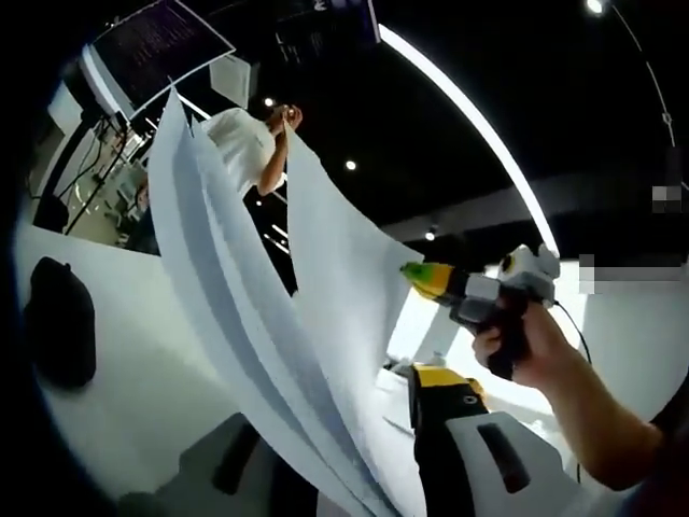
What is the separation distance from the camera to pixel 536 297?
18.5 cm

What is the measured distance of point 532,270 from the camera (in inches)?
7.48

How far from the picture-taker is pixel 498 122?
1376 millimetres

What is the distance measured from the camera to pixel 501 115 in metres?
1.32

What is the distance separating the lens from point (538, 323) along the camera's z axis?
0.554ft

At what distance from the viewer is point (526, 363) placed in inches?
6.71

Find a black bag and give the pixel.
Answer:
(59, 324)

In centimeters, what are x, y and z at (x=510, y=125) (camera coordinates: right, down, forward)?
(120.3, -110.7, 134.3)

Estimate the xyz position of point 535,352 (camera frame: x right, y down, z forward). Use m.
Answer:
(0.171, 0.093, 0.166)

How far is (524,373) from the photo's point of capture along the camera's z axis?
0.561 feet

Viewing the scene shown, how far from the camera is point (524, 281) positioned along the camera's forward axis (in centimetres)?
19.2
